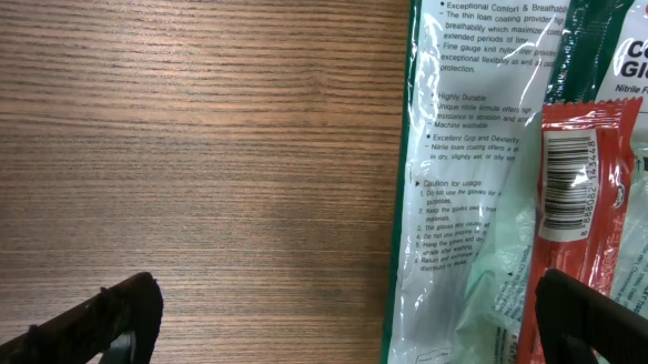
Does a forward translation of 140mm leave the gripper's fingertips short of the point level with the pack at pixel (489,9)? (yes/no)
No.

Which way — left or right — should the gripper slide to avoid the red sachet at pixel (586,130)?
Left.

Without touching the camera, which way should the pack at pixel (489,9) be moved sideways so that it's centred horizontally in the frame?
Left.

